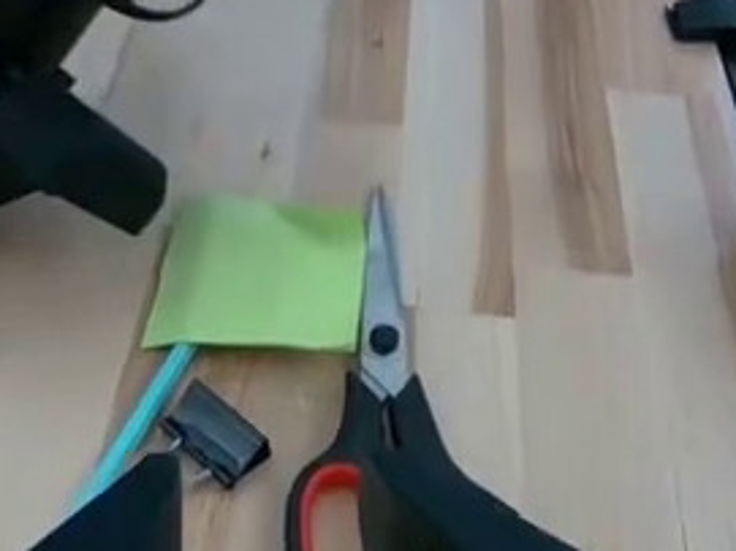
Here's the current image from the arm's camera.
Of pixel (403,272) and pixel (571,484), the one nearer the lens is pixel (571,484).
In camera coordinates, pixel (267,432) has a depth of two hundred eighty-nine millimetres.
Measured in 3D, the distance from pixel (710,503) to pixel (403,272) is one hundred twenty-eight millimetres.
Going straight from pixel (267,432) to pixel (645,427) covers one hundred twenty-five millimetres.
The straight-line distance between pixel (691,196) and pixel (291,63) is one hundred eighty-one millimetres.
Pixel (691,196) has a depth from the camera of three hundred eighty-seven millimetres.
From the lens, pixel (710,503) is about two hundred ninety-three millimetres away.
